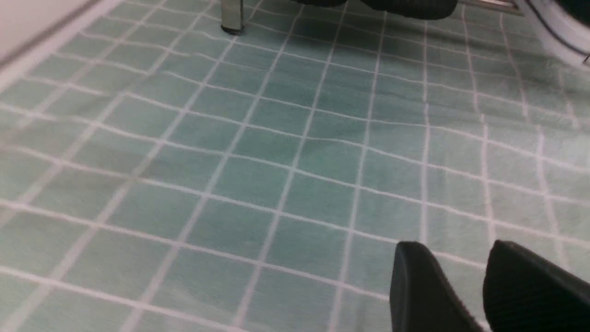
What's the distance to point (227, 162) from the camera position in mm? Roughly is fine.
It's roughly 300 mm from the lens.
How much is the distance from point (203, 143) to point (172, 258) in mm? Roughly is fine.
About 104 mm, straight-line.
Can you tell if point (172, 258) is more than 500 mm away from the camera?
No
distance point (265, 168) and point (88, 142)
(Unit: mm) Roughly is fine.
Around 127 mm, point to point.
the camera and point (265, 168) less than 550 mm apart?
Yes
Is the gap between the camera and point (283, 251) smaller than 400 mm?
Yes
